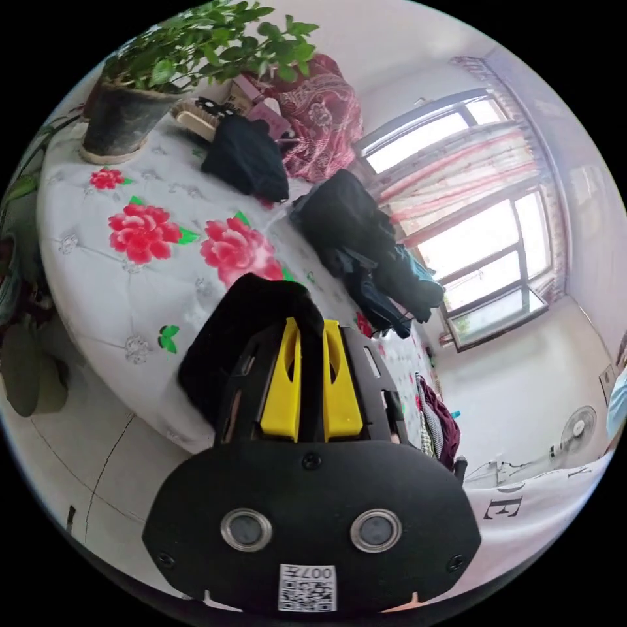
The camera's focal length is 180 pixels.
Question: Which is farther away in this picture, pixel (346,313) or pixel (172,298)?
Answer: Pixel (346,313) is further away.

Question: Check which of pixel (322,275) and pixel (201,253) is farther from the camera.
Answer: Looks like pixel (322,275).

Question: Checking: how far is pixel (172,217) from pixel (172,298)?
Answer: That's roughly 0.170 m.

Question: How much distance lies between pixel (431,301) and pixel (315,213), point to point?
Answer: Just about 0.539 m.

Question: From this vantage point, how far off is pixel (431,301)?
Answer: 0.638 m.

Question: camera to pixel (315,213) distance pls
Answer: Depth: 0.541 m.

